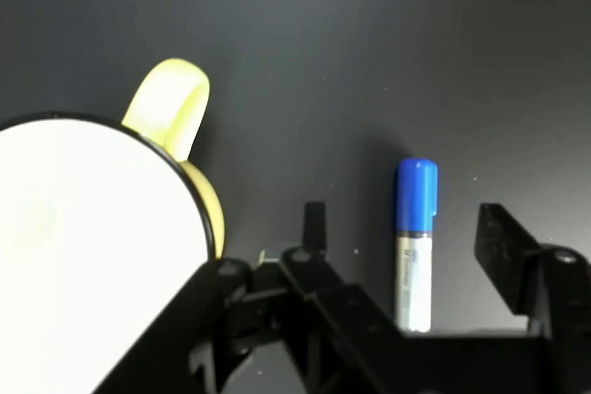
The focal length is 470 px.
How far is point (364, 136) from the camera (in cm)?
24.5
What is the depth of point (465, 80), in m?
0.249
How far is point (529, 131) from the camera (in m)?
0.253
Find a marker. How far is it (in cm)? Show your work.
Location: (416, 198)
Edges: (396, 244), (431, 245)
Size in the image = sqrt((431 - 396)^2 + (245 - 244)^2) = 35 px
Real size ≈ 1.8 cm
Distance = focal length * real size / size in the image = 470 * 1.8 / 35 = 24.2 cm
